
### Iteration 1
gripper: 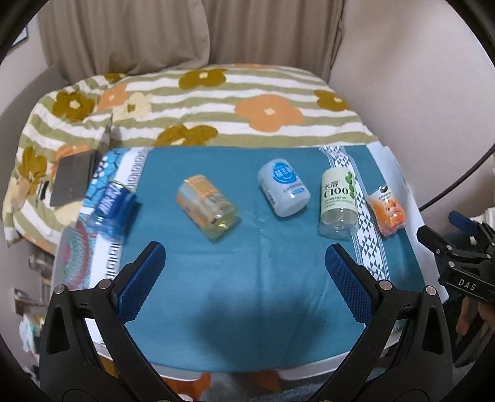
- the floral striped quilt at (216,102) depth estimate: 0.783 metres
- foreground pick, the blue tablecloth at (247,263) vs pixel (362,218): The blue tablecloth at (247,263)
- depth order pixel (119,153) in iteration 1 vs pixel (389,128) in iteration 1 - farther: Pixel (389,128) in iteration 1

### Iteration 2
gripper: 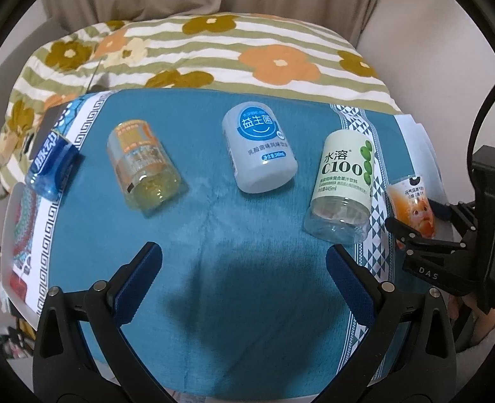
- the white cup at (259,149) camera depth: 0.158 metres
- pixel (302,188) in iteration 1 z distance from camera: 0.269 metres

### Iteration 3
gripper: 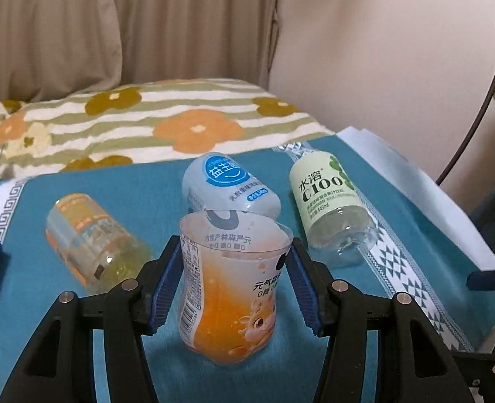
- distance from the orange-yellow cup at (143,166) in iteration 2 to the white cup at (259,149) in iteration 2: 0.100 metres

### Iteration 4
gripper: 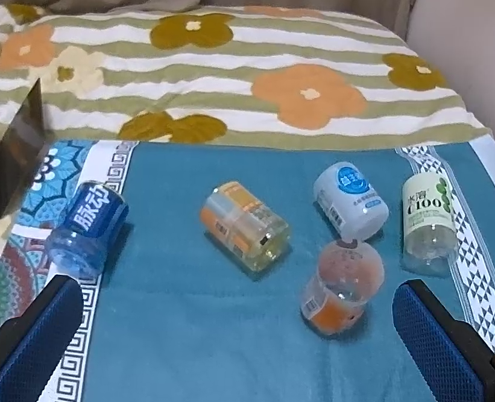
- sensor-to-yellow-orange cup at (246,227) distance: 0.351 metres
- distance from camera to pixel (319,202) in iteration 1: 0.325 metres
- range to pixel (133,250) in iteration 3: 0.132 metres
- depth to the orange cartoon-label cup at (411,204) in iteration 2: 0.167 metres
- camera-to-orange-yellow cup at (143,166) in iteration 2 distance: 0.148 metres
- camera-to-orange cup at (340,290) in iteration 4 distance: 0.281 metres
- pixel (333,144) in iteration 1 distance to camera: 0.653 metres
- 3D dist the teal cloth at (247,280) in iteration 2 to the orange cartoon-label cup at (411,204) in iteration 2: 0.203 metres
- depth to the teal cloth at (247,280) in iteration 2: 0.180 metres
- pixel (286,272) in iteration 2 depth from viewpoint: 0.185 metres
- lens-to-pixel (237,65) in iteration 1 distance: 1.055 metres
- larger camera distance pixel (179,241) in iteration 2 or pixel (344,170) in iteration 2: Pixel (179,241) in iteration 2
